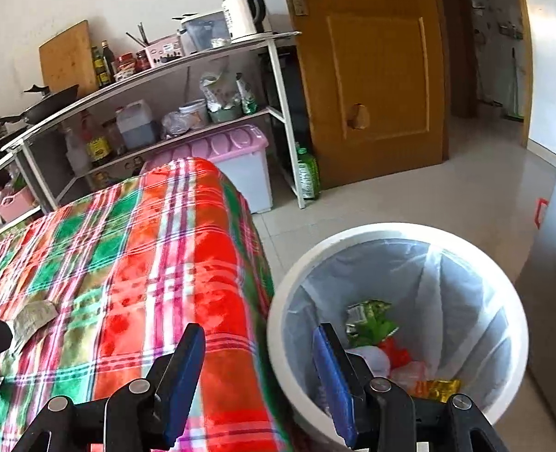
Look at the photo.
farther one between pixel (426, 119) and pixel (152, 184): pixel (426, 119)
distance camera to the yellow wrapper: 10.7 inches
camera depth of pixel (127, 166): 48.3 inches
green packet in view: true
